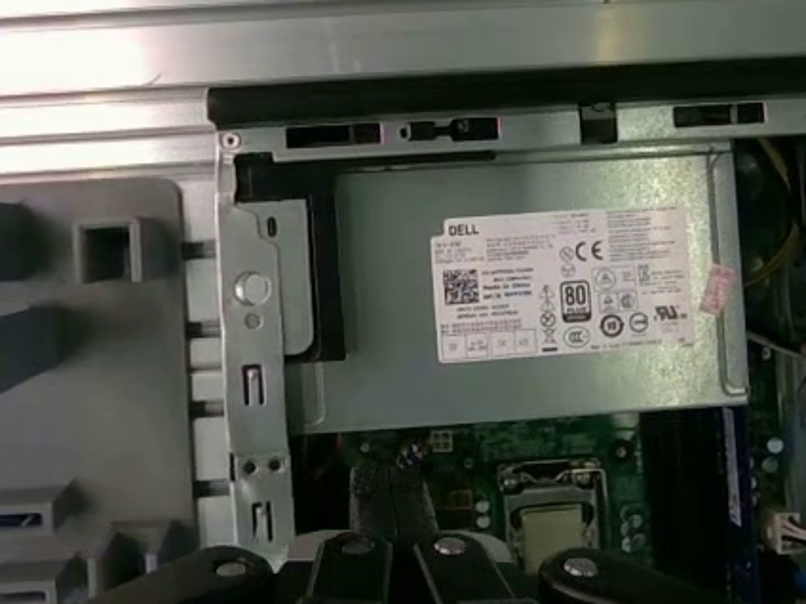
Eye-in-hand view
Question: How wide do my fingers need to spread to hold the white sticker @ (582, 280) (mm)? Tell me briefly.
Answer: Maybe 42 millimeters.

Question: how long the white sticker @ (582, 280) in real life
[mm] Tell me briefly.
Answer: About 77 millimeters.

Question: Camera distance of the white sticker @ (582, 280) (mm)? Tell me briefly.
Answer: Its depth is about 224 millimeters.

